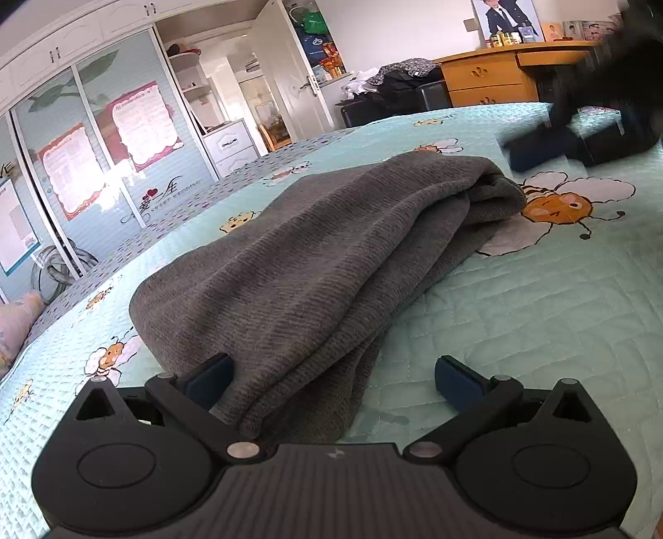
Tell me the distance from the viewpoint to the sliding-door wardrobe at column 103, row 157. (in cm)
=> ~166.0 cm
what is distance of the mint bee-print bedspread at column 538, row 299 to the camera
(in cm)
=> ~15.5 cm
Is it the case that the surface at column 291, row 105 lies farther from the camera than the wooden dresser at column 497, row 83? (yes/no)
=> yes
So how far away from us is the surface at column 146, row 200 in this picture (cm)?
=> ~196.5 cm
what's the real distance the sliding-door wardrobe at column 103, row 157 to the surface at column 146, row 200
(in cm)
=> ~50.8 cm
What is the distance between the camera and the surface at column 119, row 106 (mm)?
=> ~1600 mm
